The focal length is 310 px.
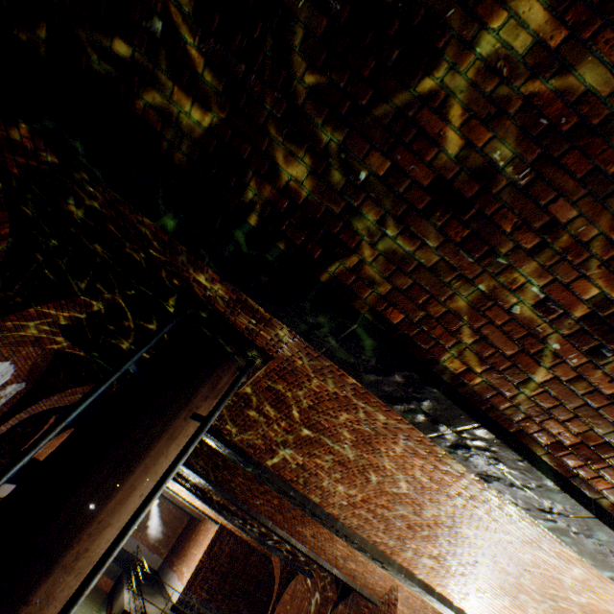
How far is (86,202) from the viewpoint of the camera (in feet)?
11.3

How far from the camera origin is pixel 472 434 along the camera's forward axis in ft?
8.19

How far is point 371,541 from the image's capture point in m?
6.42

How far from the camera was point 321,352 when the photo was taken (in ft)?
8.84

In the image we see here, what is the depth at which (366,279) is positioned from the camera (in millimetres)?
2225

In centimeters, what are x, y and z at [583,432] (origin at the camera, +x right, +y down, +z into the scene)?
(206, 93, 229)

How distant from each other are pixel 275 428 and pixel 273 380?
147 centimetres

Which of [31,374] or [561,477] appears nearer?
[561,477]

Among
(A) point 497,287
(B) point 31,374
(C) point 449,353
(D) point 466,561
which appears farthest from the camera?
(B) point 31,374

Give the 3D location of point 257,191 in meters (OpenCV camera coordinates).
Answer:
(-0.35, -0.81, 2.15)

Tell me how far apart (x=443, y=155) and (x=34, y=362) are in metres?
10.4

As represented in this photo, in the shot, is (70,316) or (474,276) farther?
(70,316)

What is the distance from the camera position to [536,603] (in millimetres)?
5469

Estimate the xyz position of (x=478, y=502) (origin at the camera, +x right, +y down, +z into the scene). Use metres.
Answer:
(2.15, 2.46, 3.86)

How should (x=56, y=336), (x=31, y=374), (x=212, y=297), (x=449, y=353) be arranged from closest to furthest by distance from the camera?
1. (x=449, y=353)
2. (x=212, y=297)
3. (x=56, y=336)
4. (x=31, y=374)

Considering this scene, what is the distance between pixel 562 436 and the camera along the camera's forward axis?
7.75 ft

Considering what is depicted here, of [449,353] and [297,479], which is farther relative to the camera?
[297,479]

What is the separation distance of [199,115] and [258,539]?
17.0m

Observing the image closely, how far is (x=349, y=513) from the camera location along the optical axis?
6141 mm

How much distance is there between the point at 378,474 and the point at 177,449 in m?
3.20

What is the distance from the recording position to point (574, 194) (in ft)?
5.21

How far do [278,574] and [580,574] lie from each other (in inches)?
732

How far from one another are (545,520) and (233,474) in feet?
27.6
